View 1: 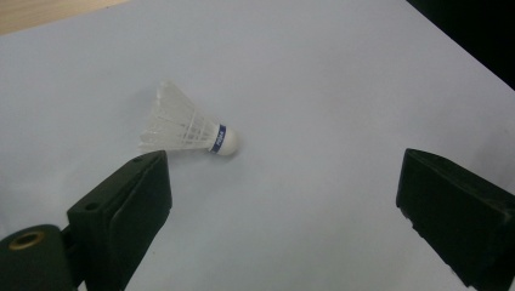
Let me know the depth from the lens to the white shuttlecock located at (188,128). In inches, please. 8.1
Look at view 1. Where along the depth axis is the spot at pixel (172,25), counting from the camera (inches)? 11.5
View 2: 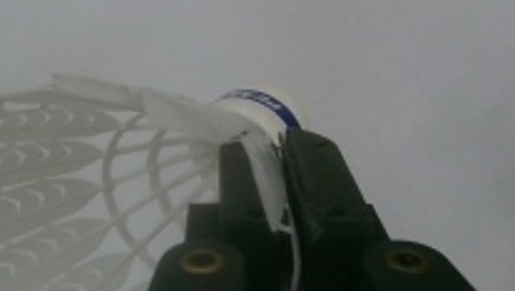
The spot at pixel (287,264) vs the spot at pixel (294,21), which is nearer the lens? spot at pixel (287,264)
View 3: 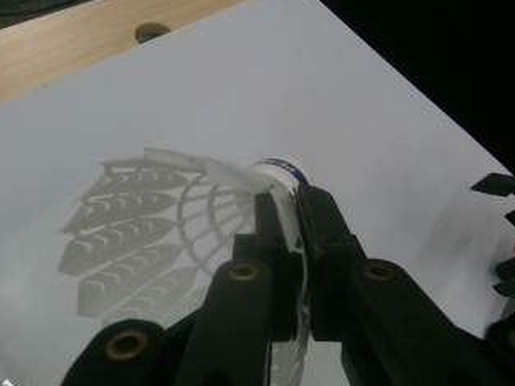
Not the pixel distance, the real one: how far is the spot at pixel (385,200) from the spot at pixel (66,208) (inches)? 13.0
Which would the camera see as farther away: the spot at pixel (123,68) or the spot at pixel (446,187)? spot at pixel (446,187)
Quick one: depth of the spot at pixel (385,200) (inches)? 16.3
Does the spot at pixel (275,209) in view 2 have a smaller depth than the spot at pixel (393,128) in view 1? Yes
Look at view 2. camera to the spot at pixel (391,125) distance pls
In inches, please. 13.1
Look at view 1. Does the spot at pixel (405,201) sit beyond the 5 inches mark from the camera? No
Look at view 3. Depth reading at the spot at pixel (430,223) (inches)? 16.4
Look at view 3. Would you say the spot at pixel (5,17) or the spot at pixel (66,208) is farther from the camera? spot at pixel (5,17)
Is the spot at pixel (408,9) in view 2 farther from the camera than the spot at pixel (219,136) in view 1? Yes
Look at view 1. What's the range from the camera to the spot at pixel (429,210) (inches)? 3.2
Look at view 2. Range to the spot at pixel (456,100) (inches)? 14.4
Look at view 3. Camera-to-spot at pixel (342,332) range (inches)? 3.1
